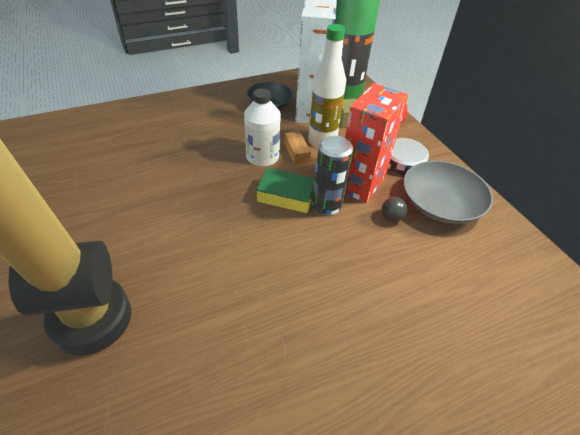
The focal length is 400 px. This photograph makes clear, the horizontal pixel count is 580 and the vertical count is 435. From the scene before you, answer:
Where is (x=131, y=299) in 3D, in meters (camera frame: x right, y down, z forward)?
(-0.225, 0.116, 0.576)

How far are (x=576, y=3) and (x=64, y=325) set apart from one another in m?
1.133

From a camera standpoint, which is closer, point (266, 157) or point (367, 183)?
point (367, 183)

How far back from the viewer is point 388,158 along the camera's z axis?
28.61 inches

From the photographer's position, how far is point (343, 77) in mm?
732

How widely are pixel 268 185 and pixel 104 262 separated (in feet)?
0.992

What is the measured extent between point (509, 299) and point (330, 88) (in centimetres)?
45.4

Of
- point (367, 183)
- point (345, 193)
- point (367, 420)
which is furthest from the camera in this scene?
point (345, 193)

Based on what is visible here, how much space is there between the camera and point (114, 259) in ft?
2.036

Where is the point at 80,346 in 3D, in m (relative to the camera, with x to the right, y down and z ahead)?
(-0.257, 0.159, 0.497)

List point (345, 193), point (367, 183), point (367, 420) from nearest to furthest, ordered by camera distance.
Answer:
point (367, 420)
point (367, 183)
point (345, 193)

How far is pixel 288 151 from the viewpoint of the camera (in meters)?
0.819

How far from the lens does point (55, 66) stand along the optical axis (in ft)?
7.461

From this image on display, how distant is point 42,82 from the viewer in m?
2.154

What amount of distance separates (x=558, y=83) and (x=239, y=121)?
74.9cm

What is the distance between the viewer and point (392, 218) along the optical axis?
0.676m

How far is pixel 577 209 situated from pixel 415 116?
47.17 inches

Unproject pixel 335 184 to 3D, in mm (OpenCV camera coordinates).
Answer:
(72, -53, 646)

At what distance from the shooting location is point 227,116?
2.938 ft

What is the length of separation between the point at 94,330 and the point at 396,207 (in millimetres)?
476

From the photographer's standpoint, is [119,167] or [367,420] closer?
[367,420]

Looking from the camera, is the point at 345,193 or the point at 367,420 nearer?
the point at 367,420

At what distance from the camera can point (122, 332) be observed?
533mm
